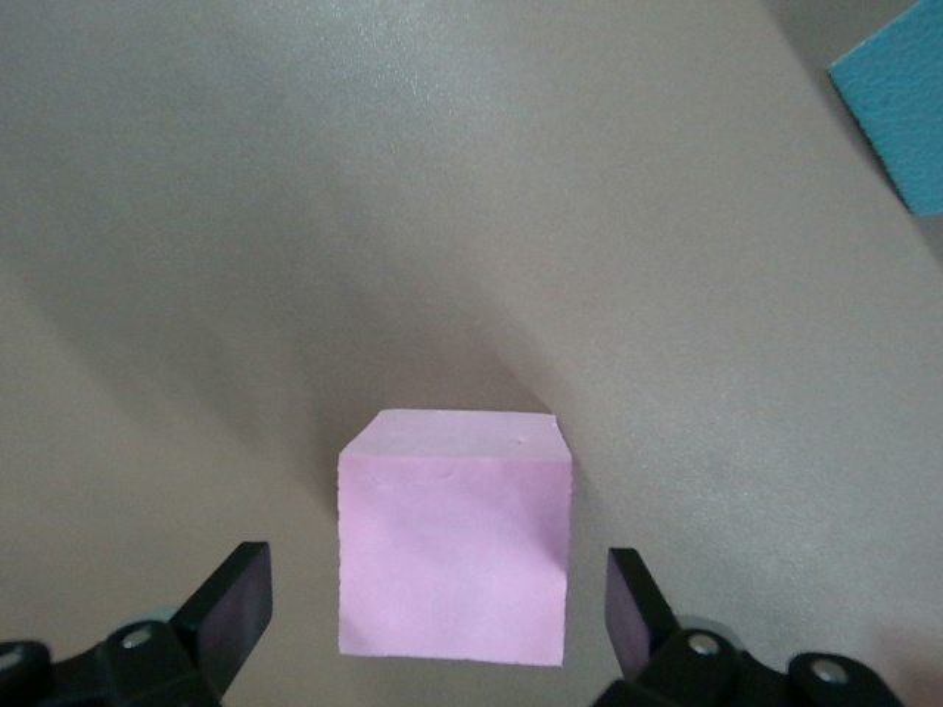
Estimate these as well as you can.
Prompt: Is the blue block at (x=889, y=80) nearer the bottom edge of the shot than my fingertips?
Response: No.

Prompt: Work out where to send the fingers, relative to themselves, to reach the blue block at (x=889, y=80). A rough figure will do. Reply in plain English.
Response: The move that takes the tool tip to the blue block at (x=889, y=80), in its own frame, is 133 millimeters to the right, 145 millimeters up and 18 millimeters forward.

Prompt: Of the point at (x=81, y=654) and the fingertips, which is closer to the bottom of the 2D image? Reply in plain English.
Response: The point at (x=81, y=654) is nearer the bottom of the 2D image than the fingertips.

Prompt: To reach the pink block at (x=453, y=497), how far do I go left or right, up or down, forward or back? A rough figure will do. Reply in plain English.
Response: Your fingertips get to the pink block at (x=453, y=497) if you move the hand 4 millimeters to the right, 27 millimeters up and 10 millimeters back.

